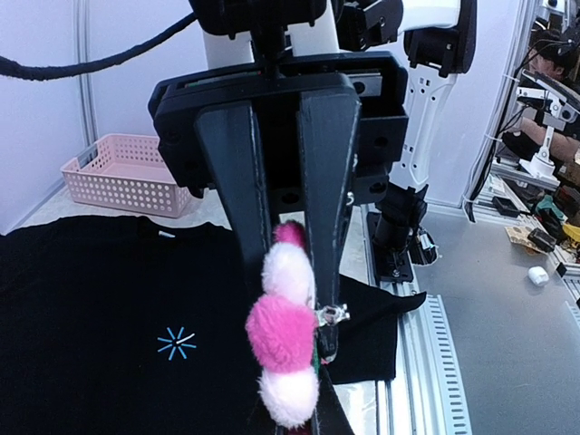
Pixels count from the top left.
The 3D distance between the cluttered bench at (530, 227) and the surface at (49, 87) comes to one hundred twenty-nine centimetres.
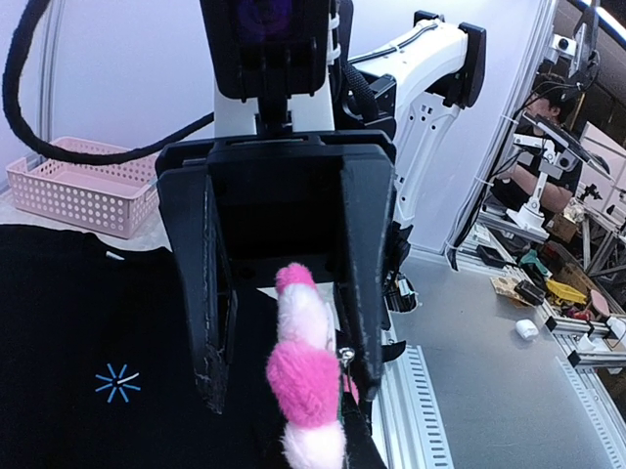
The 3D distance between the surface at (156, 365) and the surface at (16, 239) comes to thirty-four centimetres.
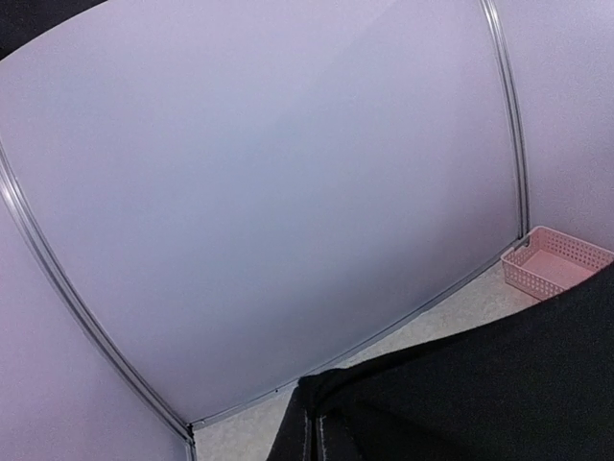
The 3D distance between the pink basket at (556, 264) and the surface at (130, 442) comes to one hundred fifteen centimetres.
